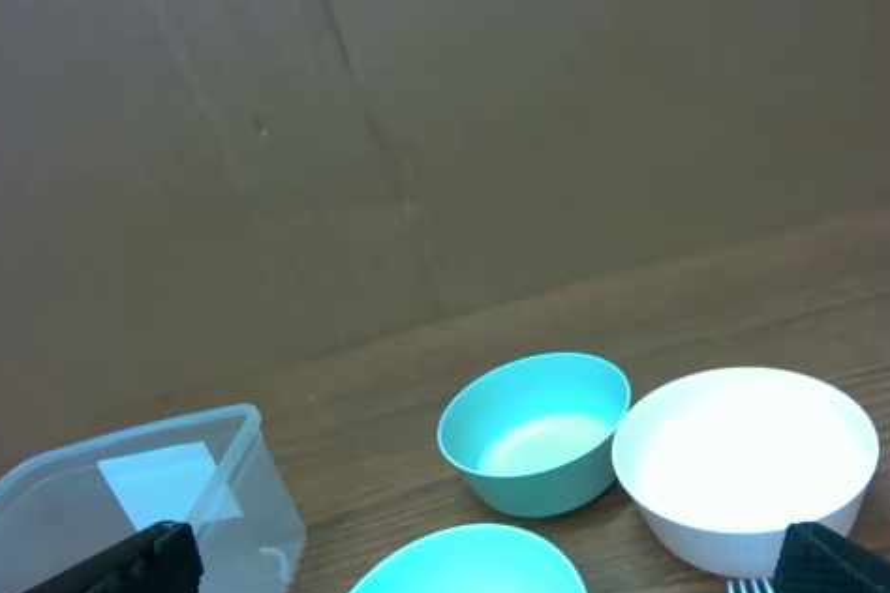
Q: The teal cup at (528, 425): left or right of the hand?
A: Right
Q: what's the forward distance to the container at (181, 468) from the fingertips along the gripper's pointing direction
Use inches. No need to be exact.
A: 10 in
Q: Current distance from fingertips to the white bowl at (744, 443) (inches)? No need to be exact.
A: 11 in
Q: In gripper-forward terms, how far away is the teal cup at (528, 425) from the tips (inches)? No need to be exact.
A: 11 in
